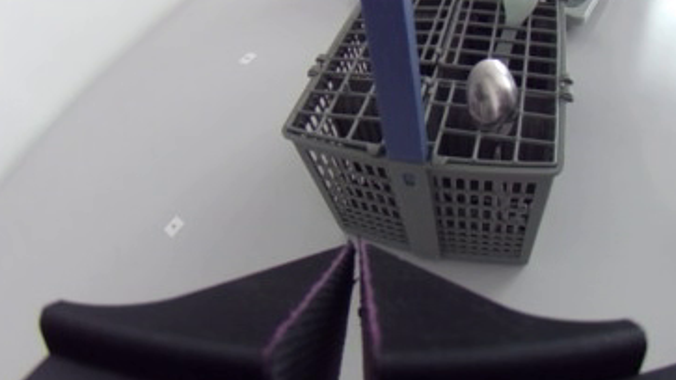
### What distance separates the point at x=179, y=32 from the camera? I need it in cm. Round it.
About 59 cm from the camera.

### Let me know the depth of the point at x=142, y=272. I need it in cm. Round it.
It's roughly 35 cm from the lens.

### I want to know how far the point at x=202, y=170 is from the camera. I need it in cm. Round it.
41 cm or so.

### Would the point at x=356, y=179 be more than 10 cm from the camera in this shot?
Yes

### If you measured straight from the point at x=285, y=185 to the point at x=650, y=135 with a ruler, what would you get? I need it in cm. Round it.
Straight line: 33 cm.

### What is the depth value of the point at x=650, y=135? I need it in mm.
It's 291 mm away.

